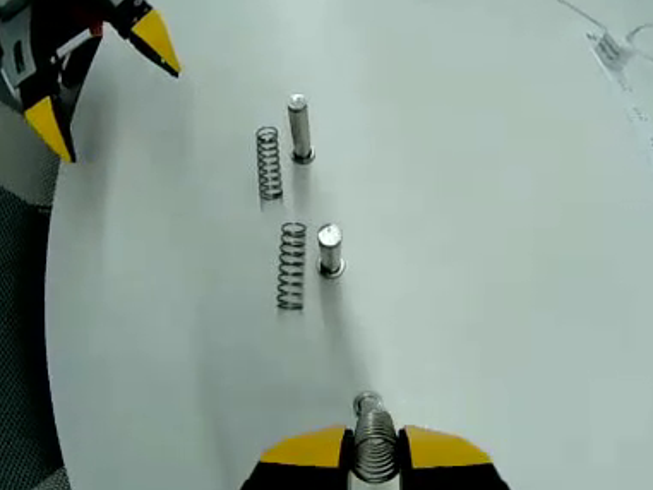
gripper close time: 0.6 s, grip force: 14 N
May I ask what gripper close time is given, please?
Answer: The gripper close time given is 0.6 s.
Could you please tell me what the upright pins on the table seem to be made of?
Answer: Shiny, silver-coloured metal
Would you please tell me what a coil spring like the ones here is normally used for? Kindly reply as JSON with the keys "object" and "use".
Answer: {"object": "coil spring", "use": "storing energy and pushing back when compressed"}
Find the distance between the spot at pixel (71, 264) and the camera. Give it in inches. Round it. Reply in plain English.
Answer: 9 inches from the camera.
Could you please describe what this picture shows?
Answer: A gripper with yellow-and-black fingers holds a coiled spring at a metal pin on a pale table, with two more springs and two more pins nearby and another yellow-tipped gripper at the upper left.
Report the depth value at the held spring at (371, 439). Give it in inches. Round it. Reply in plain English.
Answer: Its depth is about 4 inches.
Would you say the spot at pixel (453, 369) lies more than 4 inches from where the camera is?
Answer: Yes
